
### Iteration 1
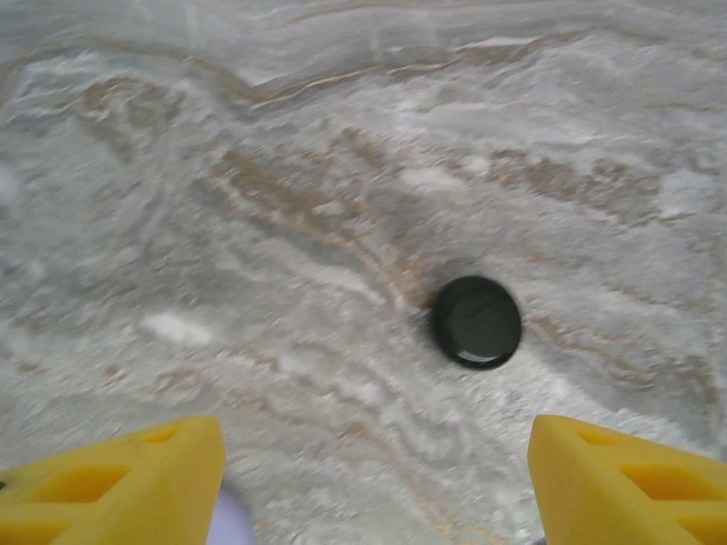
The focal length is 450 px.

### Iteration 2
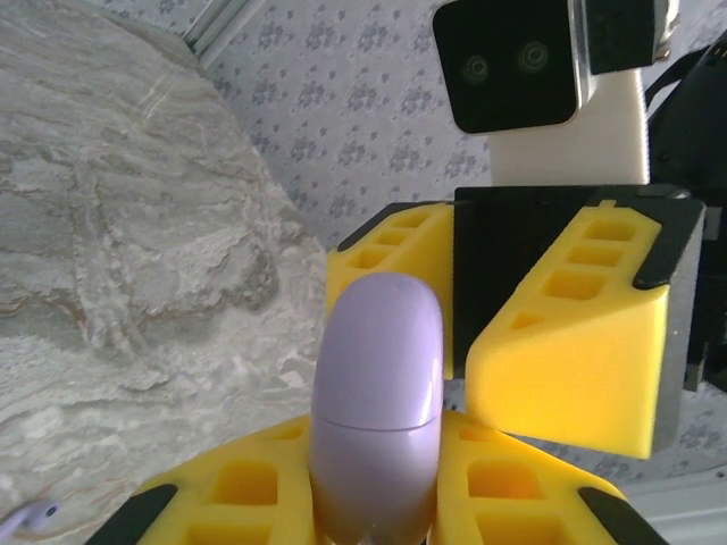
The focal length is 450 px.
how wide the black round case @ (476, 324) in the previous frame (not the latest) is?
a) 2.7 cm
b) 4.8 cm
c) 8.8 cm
b
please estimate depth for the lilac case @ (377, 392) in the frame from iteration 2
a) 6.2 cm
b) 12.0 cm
a
